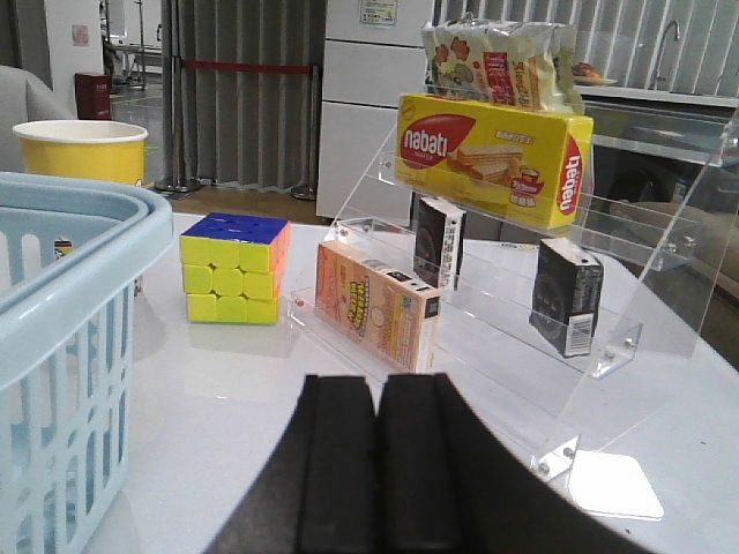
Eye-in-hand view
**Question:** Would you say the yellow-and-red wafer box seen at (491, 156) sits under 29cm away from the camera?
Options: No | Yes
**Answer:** No

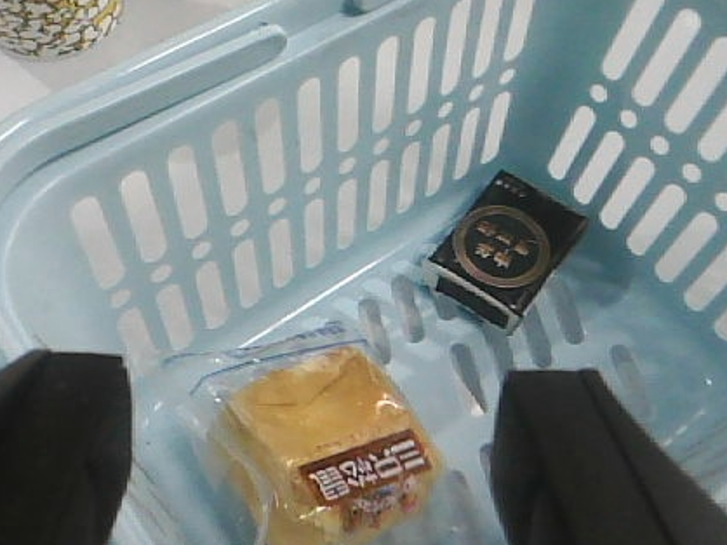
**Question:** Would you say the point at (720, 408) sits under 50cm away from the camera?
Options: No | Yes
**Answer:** Yes

